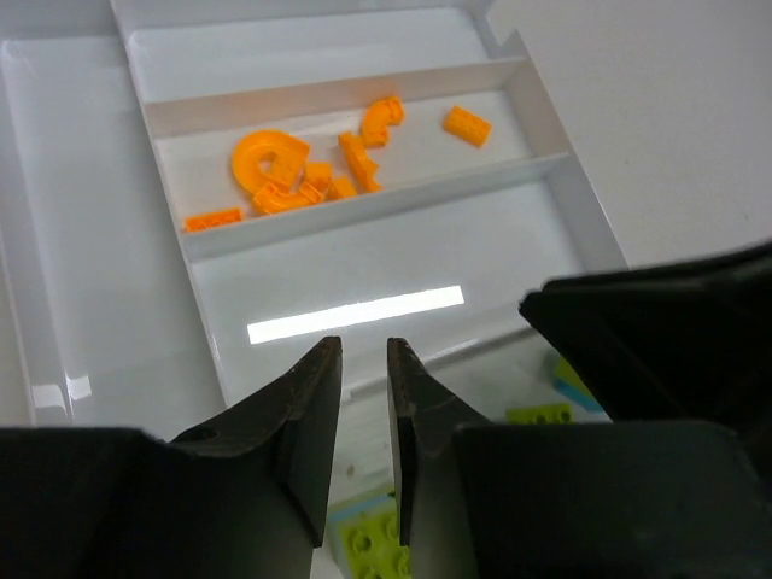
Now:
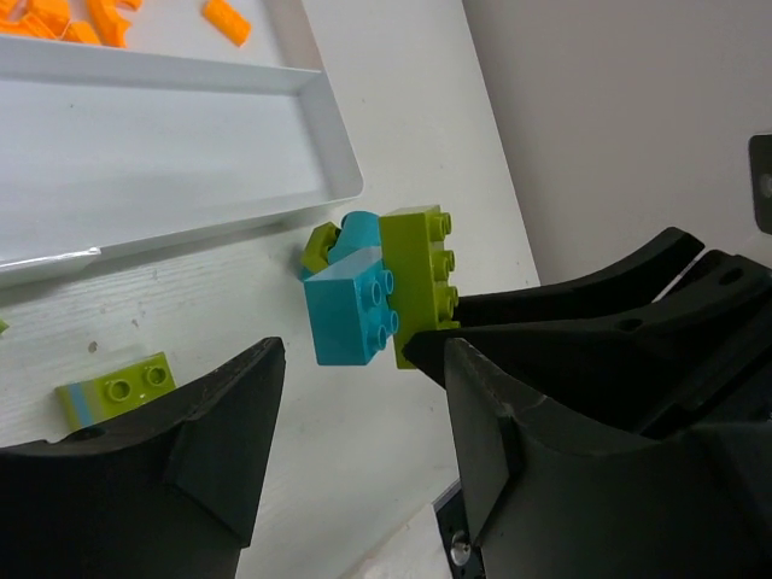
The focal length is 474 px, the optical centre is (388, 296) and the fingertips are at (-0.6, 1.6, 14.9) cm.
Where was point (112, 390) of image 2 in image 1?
[356, 543]
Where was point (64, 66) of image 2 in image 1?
[327, 219]
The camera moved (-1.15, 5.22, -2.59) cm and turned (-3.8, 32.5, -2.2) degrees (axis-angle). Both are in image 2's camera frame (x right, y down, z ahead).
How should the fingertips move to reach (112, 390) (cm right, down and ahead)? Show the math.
Same point in image 1: (356, 543)
Lens distortion: small
With the camera's turn undone = (356, 543) rotated by (3.8, -32.5, 2.2) degrees = (34, 549)
Disparity in y = 549 − 390 = 159 px
Pixels from centre = 549 − 296 = 253 px
Depth = (focal length × move down − pixels from centre × move ahead) / disparity = (474 × 5.22 − 253 × (-2.59)) / 159 = (2474.28 − (-655.27)) / 159 = 3129.55 / 159 = 19.7 cm
Right of the camera ≈ -11.7 cm
Down from the camera ≈ 3.9 cm
Offset = (right, down, depth) − fingertips = (-11.7, 3.9, 19.7) − (-0.6, 1.6, 14.9) = (-11.1, 2.3, 4.8) cm
Would the fingertips close on that exact spot? no
